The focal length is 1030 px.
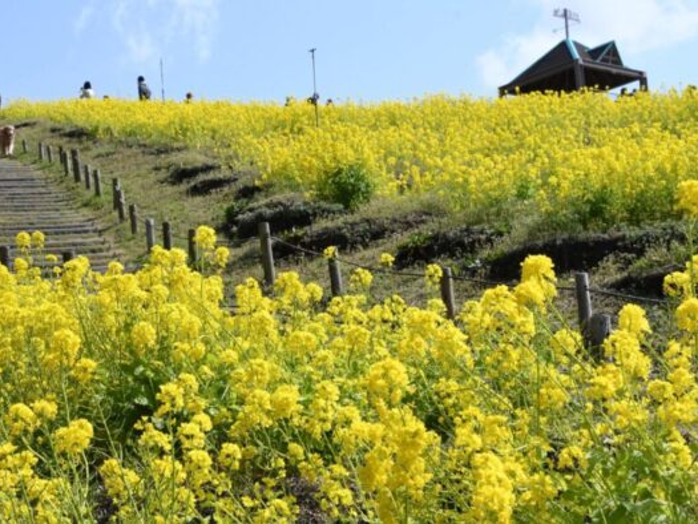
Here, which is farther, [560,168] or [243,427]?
[560,168]

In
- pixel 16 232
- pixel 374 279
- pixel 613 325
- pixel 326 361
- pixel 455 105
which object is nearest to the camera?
pixel 326 361

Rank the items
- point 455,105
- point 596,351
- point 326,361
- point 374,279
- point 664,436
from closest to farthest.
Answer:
point 664,436, point 326,361, point 596,351, point 374,279, point 455,105

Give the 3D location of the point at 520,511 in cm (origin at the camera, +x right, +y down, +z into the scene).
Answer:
(58, 84, 349)

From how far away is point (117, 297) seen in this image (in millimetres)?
5951

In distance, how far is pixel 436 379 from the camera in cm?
559

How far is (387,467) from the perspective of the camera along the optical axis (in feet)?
9.96

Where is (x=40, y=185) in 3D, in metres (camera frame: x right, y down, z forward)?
(-6.72, -1.67, 22.32)

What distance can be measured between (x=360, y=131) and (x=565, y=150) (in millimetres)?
5133

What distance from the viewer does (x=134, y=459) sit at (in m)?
5.30

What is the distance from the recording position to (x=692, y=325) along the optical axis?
133 inches

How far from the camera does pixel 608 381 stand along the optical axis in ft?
11.4

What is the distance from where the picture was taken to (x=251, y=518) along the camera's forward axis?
4397 mm

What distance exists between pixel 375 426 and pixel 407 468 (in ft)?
1.71

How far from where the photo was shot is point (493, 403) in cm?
449

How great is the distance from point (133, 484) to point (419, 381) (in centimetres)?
181

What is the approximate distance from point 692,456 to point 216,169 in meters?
17.7

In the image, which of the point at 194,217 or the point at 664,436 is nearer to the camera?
the point at 664,436

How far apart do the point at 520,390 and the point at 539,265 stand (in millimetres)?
1103

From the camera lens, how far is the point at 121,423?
18.6 feet

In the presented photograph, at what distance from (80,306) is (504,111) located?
16192 millimetres

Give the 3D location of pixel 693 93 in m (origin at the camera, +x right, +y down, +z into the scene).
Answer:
(6.53, -3.19, 19.61)

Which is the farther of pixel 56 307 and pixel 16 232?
pixel 16 232
